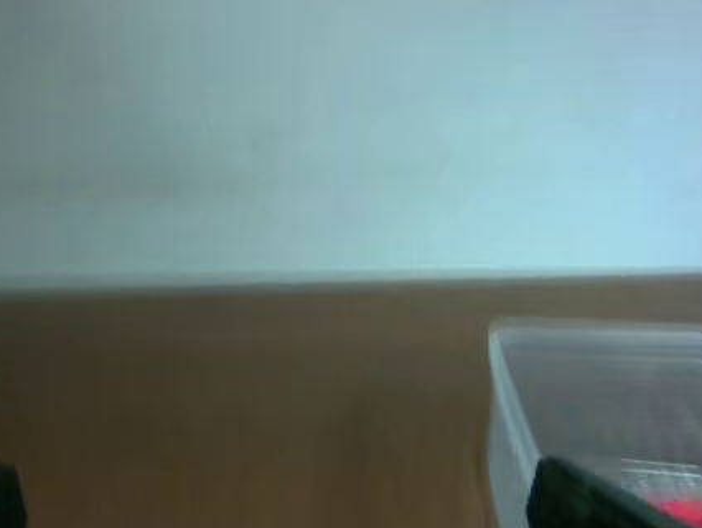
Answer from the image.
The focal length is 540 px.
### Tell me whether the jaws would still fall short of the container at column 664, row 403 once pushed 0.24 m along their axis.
Nope.

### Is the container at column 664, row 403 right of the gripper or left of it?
It's right for the container at column 664, row 403.

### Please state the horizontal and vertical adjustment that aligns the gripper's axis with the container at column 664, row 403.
It's 0.235 m to the right and 0.127 m down in the gripper's frame.

